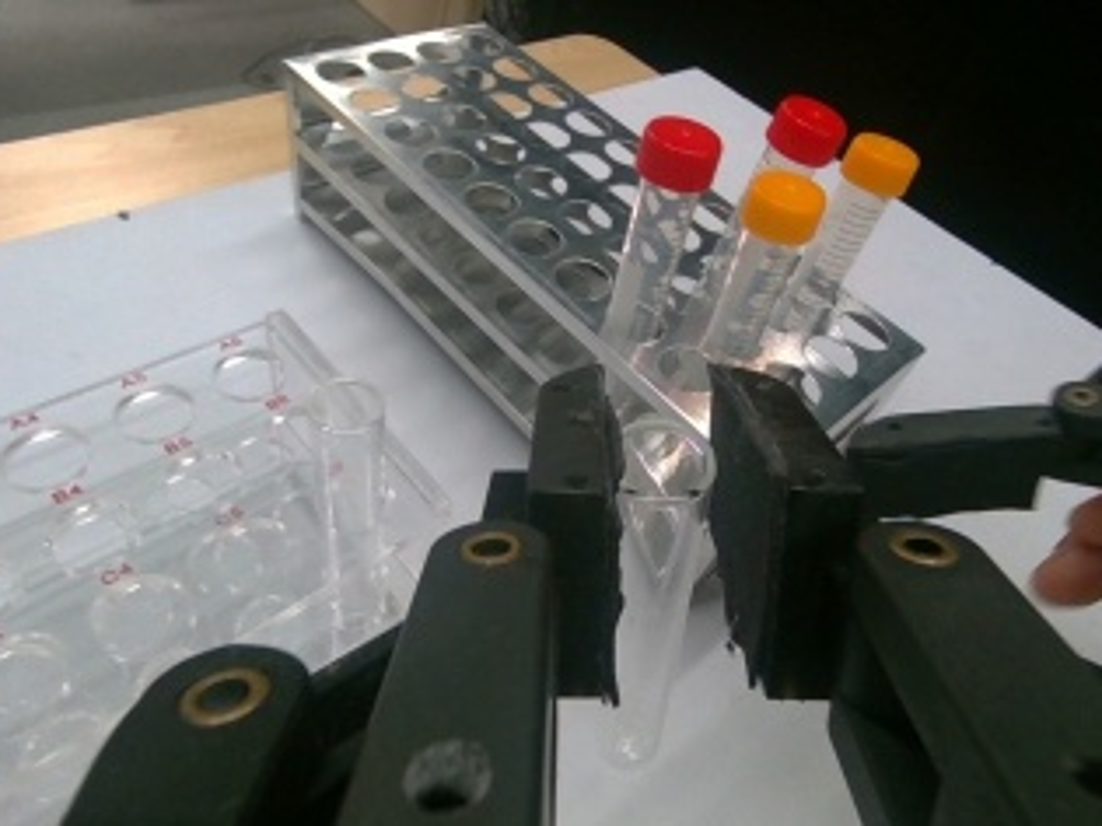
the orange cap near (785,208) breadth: 0.8 in
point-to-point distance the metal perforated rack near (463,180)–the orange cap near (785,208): 4.7 in
